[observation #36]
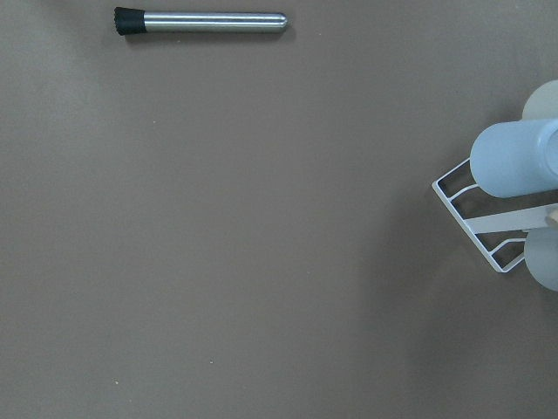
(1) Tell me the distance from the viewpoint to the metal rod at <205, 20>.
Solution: roughly 19.1 in
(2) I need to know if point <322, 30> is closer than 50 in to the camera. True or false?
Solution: true
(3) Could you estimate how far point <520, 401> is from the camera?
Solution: roughly 18.4 in
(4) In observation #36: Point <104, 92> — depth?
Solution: roughly 19.5 in
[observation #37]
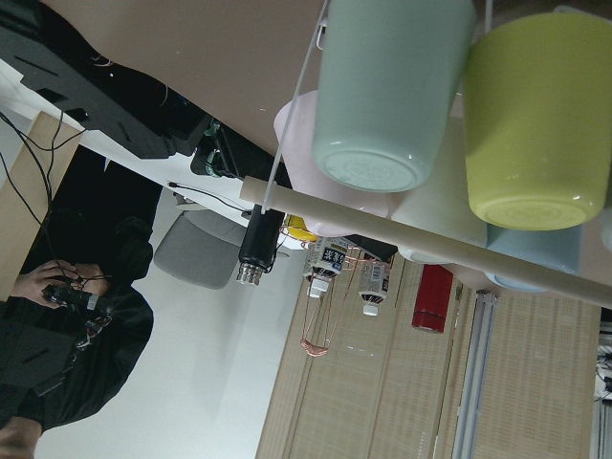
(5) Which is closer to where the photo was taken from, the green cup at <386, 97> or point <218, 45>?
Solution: the green cup at <386, 97>
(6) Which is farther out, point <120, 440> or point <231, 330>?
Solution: point <231, 330>
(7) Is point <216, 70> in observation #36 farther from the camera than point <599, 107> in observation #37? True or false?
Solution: true
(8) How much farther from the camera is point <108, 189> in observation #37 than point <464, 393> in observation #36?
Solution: 36.0 in
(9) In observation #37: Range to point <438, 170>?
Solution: roughly 11.2 in
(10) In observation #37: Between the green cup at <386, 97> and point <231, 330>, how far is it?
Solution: roughly 96.5 in
